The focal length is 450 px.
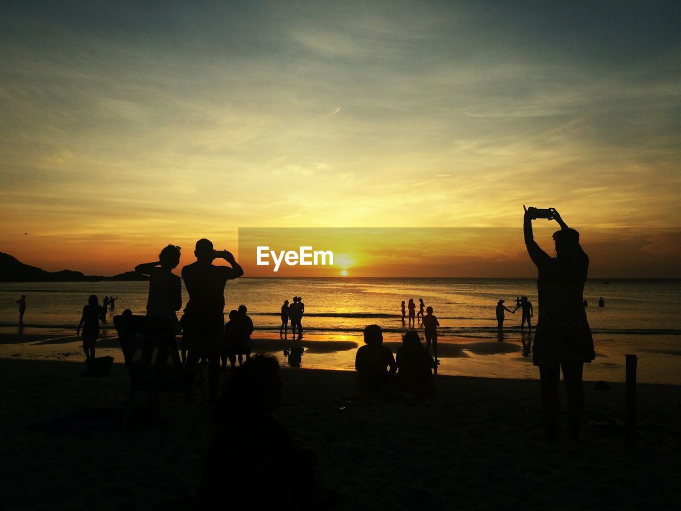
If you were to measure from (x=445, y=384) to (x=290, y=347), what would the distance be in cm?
1024

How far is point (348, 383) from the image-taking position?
31.7 feet

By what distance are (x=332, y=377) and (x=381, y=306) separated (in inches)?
1675

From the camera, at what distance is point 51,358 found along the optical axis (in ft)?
49.6

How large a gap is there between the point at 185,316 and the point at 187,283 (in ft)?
2.17

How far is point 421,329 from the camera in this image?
94.9 ft

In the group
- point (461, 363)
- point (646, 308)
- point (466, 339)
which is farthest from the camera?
point (646, 308)

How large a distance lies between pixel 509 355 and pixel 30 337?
2223 centimetres

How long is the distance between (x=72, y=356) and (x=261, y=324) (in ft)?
55.7

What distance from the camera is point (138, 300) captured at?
63.4m

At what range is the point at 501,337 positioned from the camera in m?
24.1

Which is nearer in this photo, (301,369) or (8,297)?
(301,369)

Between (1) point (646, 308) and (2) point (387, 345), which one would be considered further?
(1) point (646, 308)

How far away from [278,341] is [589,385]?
46.5 ft

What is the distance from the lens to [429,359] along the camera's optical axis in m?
7.97

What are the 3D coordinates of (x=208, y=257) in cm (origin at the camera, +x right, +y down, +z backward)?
(-177, 3, -609)

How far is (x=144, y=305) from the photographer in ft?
179

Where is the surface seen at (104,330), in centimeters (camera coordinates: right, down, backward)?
(-1416, 449, -2723)

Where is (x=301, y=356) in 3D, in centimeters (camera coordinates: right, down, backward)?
(-140, 362, -1620)

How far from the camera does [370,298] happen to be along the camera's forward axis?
68.6m

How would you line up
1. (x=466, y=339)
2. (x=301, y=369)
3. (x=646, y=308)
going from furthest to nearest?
(x=646, y=308), (x=466, y=339), (x=301, y=369)

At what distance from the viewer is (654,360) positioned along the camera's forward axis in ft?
54.3

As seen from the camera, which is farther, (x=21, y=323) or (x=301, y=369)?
(x=21, y=323)
